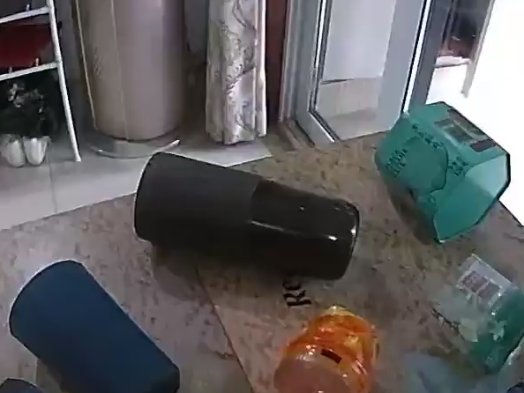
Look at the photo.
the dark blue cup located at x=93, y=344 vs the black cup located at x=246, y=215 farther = black cup
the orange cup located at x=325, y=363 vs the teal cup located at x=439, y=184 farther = teal cup
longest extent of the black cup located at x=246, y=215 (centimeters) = 18
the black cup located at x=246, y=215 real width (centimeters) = 7
